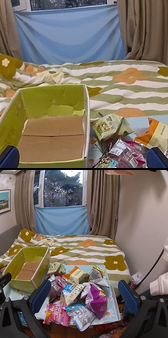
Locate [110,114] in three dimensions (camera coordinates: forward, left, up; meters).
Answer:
(0.441, -0.081, -0.092)

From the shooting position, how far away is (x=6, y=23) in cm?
129.8

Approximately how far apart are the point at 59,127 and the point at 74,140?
0.085m

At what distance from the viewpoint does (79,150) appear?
1.356 ft

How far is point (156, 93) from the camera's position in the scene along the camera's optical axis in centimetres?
97.1

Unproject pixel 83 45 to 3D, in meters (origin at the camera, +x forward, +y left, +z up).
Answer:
(1.688, 0.005, 0.452)

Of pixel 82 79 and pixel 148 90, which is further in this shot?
pixel 82 79

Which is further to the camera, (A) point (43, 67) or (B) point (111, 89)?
(A) point (43, 67)

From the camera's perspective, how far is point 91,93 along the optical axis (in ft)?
3.384

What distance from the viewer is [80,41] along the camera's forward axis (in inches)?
65.62

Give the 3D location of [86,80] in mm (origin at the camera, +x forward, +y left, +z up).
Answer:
(1212, -25, 31)

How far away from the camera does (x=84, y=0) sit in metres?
1.450

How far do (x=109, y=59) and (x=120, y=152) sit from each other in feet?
5.035

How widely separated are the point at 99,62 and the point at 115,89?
52.4 centimetres

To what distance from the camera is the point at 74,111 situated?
55.5cm

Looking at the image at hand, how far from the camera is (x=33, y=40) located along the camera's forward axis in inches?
63.98

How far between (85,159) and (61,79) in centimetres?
99.4

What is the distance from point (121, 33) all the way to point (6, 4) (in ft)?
4.005

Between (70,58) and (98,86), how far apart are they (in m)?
0.773

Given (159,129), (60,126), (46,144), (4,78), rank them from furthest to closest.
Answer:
1. (4,78)
2. (60,126)
3. (46,144)
4. (159,129)

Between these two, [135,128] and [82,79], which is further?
[82,79]

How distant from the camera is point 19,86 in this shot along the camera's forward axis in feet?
3.939

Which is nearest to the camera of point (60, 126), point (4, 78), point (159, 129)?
point (159, 129)
